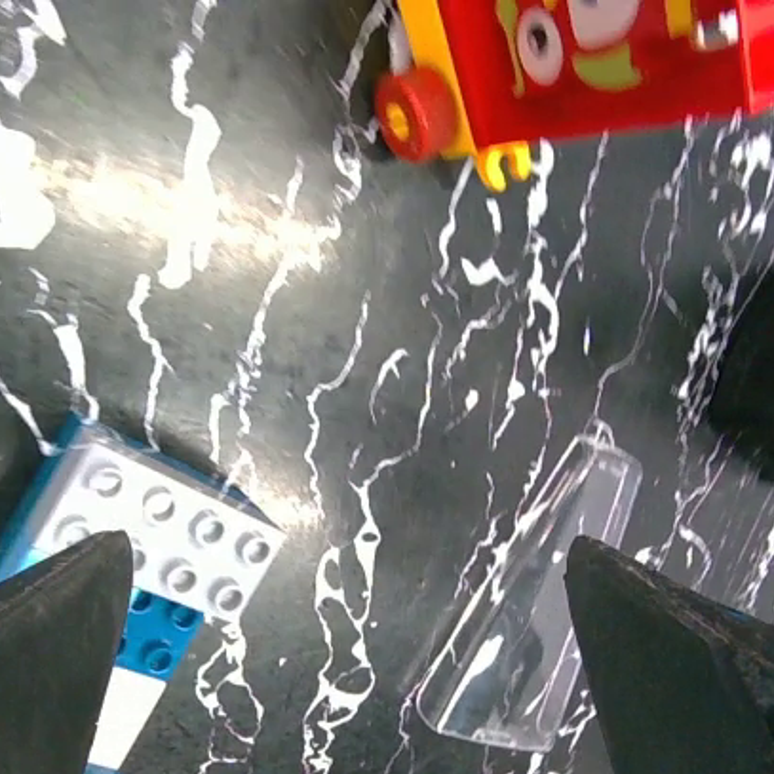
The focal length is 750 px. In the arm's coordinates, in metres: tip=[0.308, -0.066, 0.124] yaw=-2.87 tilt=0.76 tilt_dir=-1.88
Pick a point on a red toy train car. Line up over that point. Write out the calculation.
Red toy train car: pixel (504, 75)
Where the gripper would land: (193, 440)
Gap right in the image ≈ 0.081 m
Gap up in the image ≈ 0.109 m
Image right, in the arm's axes = (cos(yaw), sin(yaw)) = (cos(-2.87), sin(-2.87)) = (-0.963, -0.268)
Image up, in the arm's axes = (-sin(yaw), cos(yaw)) = (0.268, -0.963)
Move = gap right × image right + gap up × image up = 0.081 × (-0.963, -0.268) + 0.109 × (0.268, -0.963) = (-0.049, -0.127) m
Target = tip + move = (0.308, -0.066) + (-0.049, -0.127) = (0.259, -0.193) m
Length of the move = √((-0.049)² + (-0.127)²) = 0.136 m
Lined up already (within 0.02 m)? 0.136 ≥ 0.02, so no
